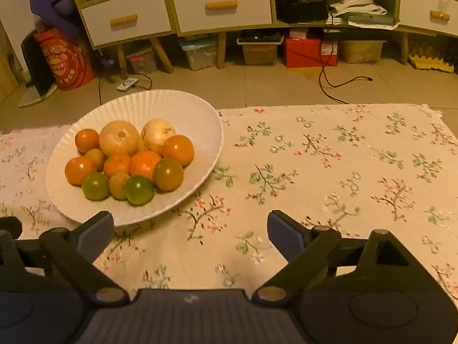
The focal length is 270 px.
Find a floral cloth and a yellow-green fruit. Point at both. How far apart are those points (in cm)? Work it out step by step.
Floral cloth: pixel (353, 169), depth ≈ 25.5 cm
Yellow-green fruit: pixel (117, 180), depth ≈ 26.2 cm
Difference across the image ≈ 24.5 cm
Depth difference = 26.2 - 25.5 = 0.7 cm
Distance = sqrt(difference across the image^2 + depth difference^2) = sqrt(24.5^2 + 0.7^2) = 24.5 cm
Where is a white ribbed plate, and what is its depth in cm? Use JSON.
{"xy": [193, 117], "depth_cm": 32.9}
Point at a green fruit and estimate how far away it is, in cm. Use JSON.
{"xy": [95, 186], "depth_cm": 26.3}
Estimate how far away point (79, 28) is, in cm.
113.2
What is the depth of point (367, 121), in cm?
30.2
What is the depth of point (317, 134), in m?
0.303
